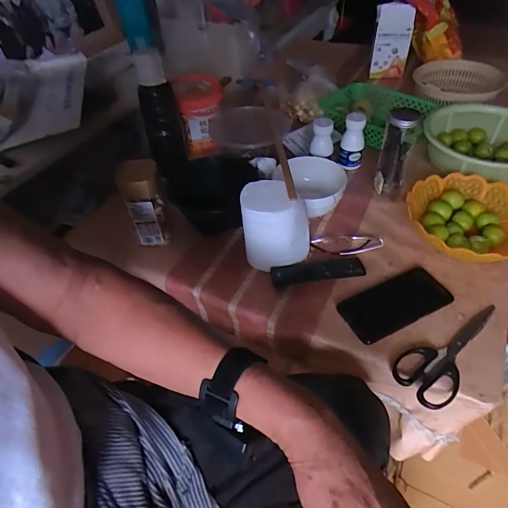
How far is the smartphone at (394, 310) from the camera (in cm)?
55.7
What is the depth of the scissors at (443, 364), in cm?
50.1
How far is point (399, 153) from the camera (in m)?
0.651
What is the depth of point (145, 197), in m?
0.603
